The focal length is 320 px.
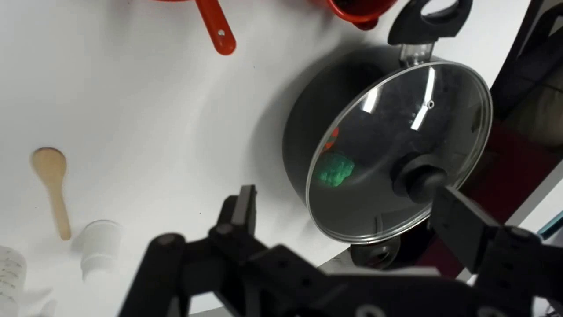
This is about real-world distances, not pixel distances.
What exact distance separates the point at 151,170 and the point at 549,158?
1124 millimetres

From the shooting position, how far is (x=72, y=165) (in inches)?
13.67

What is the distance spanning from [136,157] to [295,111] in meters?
0.191

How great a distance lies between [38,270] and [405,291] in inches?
18.30

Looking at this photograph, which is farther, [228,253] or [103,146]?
[103,146]

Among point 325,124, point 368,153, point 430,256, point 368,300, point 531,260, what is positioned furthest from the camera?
point 430,256

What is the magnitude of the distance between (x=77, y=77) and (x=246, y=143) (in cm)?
19.1

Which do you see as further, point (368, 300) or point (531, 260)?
point (531, 260)

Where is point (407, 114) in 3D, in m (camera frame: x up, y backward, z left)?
(0.047, -0.339, -0.132)

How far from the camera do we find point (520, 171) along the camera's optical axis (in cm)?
103.1

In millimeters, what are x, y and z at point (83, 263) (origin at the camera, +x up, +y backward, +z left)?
(-116, -357, 220)

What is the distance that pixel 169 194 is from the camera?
40.8 cm

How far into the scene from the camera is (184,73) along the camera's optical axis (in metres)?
0.338

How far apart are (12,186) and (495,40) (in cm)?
63.8

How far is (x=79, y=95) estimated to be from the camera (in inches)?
12.39

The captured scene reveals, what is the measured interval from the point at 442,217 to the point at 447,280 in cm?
6.3

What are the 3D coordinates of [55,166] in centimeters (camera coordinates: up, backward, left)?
(-0.7, -33.9, 23.8)

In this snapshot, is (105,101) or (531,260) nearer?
(531,260)

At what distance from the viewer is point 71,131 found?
0.329 meters

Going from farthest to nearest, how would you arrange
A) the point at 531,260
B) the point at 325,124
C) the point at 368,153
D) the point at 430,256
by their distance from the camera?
1. the point at 430,256
2. the point at 368,153
3. the point at 325,124
4. the point at 531,260

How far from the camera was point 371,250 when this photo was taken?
467mm

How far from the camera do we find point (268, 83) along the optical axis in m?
0.377

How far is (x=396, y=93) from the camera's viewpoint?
0.323 meters
